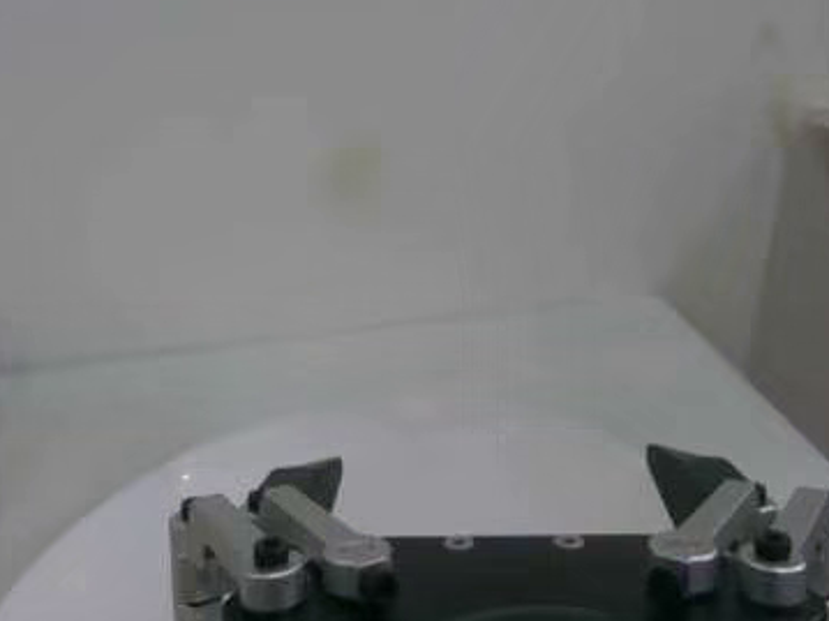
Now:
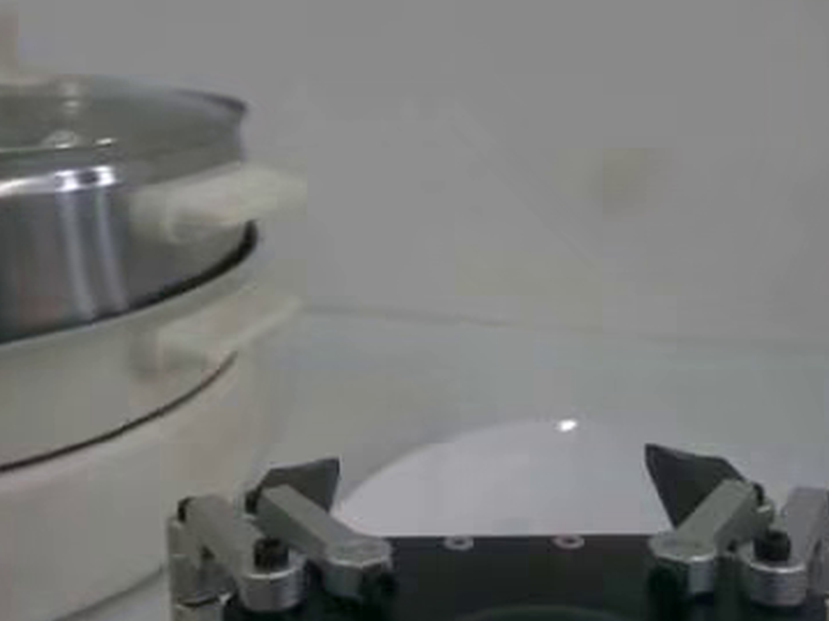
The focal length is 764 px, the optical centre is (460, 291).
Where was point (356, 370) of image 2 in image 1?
[105, 414]
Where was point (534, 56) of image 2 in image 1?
[236, 65]
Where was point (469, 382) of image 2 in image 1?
[226, 401]
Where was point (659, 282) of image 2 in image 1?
[410, 267]
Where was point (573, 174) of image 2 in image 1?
[302, 176]
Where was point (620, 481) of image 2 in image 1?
[363, 462]
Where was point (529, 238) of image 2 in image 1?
[274, 248]
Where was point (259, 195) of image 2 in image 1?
out of view
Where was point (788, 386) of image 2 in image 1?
[542, 341]
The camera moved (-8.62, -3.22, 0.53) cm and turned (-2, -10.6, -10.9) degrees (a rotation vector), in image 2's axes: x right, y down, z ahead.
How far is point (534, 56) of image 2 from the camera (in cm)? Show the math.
In image 1: (236, 65)
Lens distortion: small
With the camera's turn undone = (236, 65) rotated by (2, 10.6, 10.9) degrees = (428, 19)
Parallax in x = 428 - 534 = -106 px
Pixels from centre = 428 - 460 = -32 px
Depth = (focal length · move right - pixels from centre · move ahead) / parallax = (764 · (-8.62) - (-32) · 0.53) / (-106) = (-6585.68 - (-16.96)) / (-106) = -6568.72 / (-106) = 62.0 cm
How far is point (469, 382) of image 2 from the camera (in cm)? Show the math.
In image 1: (226, 401)
Lens distortion: small
With the camera's turn undone = (226, 401) rotated by (2, 10.6, 10.9) degrees = (361, 339)
Parallax in x = 361 - 469 = -108 px
Pixels from centre = 361 - 460 = -99 px
Depth = (focal length · move right - pixels from centre · move ahead) / parallax = (764 · (-8.62) - (-99) · 0.53) / (-108) = (-6585.68 - (-52.47)) / (-108) = -6533.21 / (-108) = 60.5 cm
